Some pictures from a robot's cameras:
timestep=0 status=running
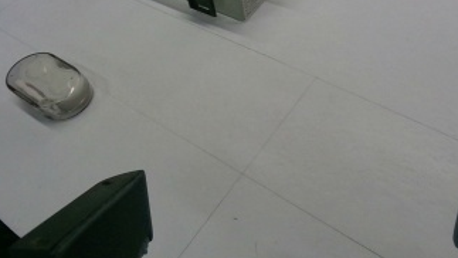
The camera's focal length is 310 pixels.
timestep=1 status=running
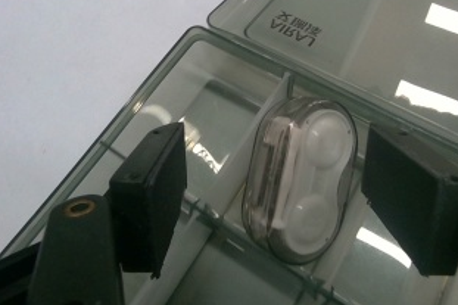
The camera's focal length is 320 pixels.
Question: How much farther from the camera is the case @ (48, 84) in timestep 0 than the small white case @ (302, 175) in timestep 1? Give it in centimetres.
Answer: 10.5 cm

